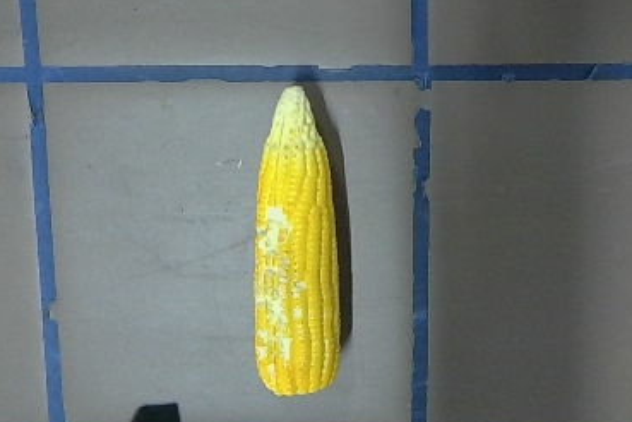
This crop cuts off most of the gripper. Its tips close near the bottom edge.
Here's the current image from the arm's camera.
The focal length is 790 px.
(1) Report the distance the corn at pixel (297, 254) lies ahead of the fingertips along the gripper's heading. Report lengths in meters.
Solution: Roughly 0.293 meters ahead of the tips.
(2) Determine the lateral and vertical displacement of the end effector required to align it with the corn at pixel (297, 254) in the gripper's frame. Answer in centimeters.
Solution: It's 4.8 centimeters left and 4.5 centimeters down.
